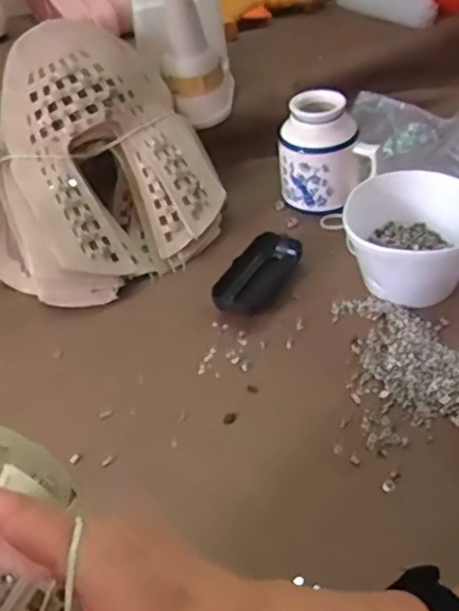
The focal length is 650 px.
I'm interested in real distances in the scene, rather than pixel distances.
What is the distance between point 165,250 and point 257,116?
0.695 ft

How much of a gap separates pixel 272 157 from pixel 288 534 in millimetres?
443

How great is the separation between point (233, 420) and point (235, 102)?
1.395 ft

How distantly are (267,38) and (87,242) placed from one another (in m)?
0.451

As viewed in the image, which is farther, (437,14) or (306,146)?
(437,14)

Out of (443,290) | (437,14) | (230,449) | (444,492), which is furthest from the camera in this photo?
(437,14)

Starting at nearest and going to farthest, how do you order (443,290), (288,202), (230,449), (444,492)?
(444,492)
(230,449)
(443,290)
(288,202)

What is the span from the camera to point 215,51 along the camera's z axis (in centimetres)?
73.7

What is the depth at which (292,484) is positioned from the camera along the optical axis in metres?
0.491

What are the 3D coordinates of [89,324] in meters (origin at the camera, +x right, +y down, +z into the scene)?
(-0.134, 0.019, 0.632)

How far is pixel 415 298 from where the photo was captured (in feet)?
1.910

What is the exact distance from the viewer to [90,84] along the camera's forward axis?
654mm

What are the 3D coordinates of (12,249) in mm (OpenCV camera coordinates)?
(-218, -57, 672)

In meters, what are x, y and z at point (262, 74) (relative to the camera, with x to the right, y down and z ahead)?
(0.042, -0.297, 0.839)

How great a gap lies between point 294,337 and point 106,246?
8.18 inches

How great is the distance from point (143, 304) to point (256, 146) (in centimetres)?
24.5

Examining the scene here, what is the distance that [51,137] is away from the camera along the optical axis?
2.152 ft

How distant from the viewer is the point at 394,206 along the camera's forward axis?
63.6 cm

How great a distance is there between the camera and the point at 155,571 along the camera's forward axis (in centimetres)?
26.5

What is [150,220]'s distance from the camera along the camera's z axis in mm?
687

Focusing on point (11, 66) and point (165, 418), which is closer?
point (165, 418)

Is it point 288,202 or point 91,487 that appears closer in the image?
point 91,487

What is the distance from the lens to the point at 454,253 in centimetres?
53.4
